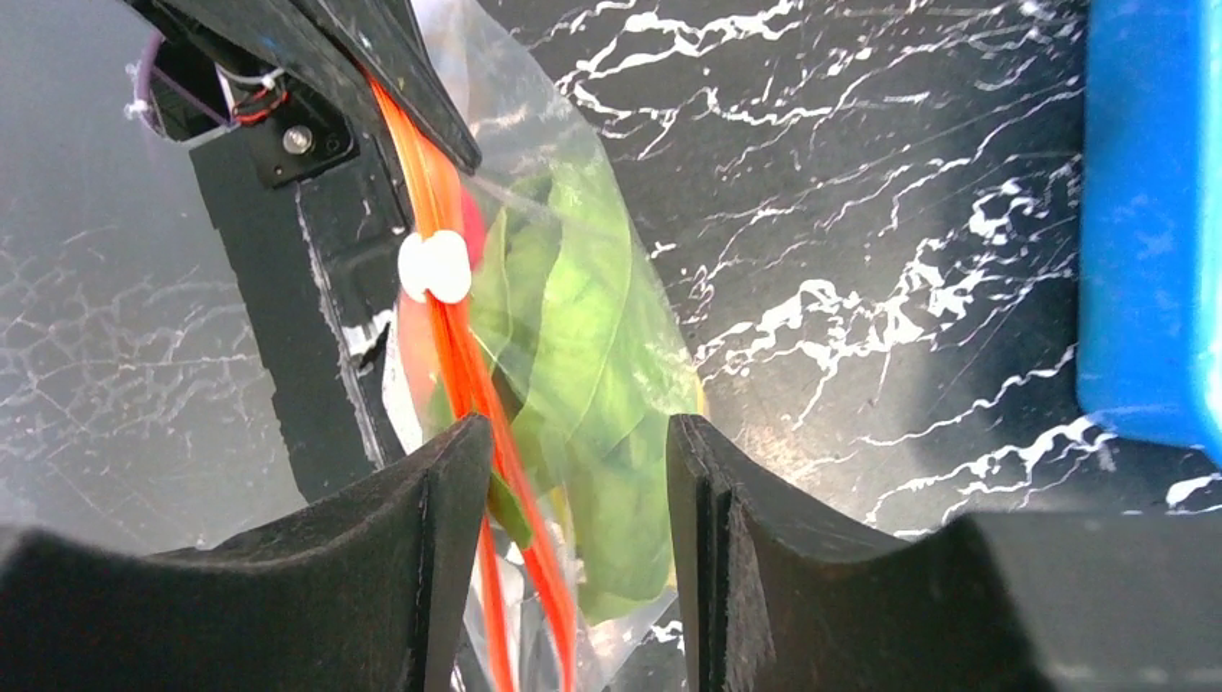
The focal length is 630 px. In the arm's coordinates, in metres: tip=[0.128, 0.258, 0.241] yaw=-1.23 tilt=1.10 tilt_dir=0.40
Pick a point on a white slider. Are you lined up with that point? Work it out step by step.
White slider: at (434, 263)
Where the gripper would land if lowered vertically: (630, 462)
Offset right in the image ~ -0.028 m
Offset up in the image ~ 0.033 m
Image right, in the arm's axes = (cos(yaw), sin(yaw)) = (cos(-1.23), sin(-1.23)) = (0.334, -0.942)
Image up, in the arm's axes = (-sin(yaw), cos(yaw)) = (0.942, 0.334)
Move = offset right * image right + offset up * image up = -0.028 * (0.334, -0.942) + 0.033 * (0.942, 0.334) = (0.022, 0.037) m
New position = tip + move = (0.128, 0.258) + (0.022, 0.037) = (0.150, 0.295) m
Length of the move = sqrt(0.022**2 + 0.037**2) = 0.043 m
Lined up (within 0.02 m)? 0.043 >= 0.02, so no
